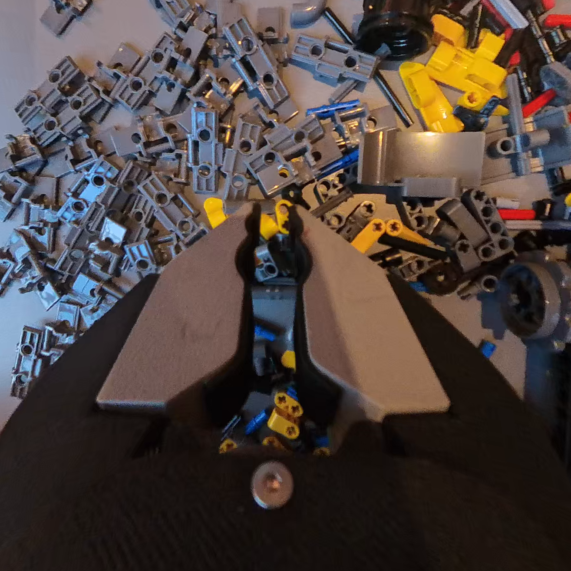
Prompt: The spot at <567, 186> or the black wheel hub at <396, 13>, which one's closer?
Response: the black wheel hub at <396, 13>

Prompt: The spot at <133, 420> or the spot at <447, 18>, which one's closer?
Response: the spot at <133, 420>

Prompt: The spot at <560, 299> or the spot at <348, 200>, which one's closer?
Response: the spot at <560, 299>

Prompt: In this picture, how far from the camera is the spot at <450, 176>, in centimetres?
Response: around 14.6cm

Prompt: Please tell me the depth of the spot at <545, 89> as seen from the camera. Answer in centimetres.
Response: around 14.3cm

Prompt: Between the spot at <567, 186> and the black wheel hub at <396, 13>, how far is it, in centimetres?
Response: around 10.6cm

